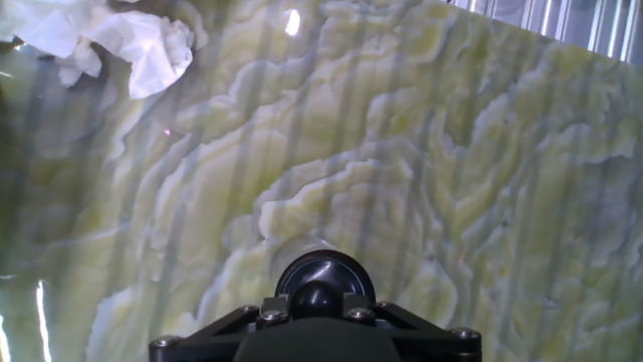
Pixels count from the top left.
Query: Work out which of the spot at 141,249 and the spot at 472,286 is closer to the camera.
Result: The spot at 141,249, it seems.
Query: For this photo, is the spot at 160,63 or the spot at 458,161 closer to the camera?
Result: The spot at 160,63 is in front.
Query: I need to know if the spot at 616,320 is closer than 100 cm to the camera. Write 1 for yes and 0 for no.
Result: 1
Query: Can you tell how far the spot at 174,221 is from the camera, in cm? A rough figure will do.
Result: About 37 cm.
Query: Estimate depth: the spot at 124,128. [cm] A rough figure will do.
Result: Roughly 36 cm.
